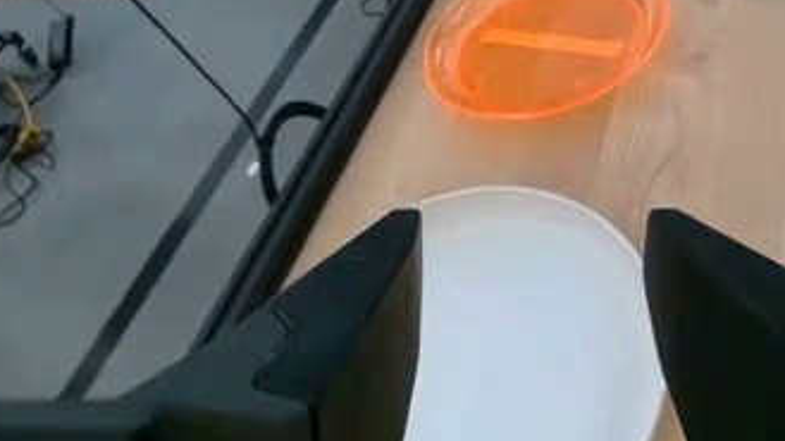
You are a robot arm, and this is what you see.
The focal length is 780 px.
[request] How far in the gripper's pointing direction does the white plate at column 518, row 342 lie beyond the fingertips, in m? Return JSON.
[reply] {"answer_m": 0.201}
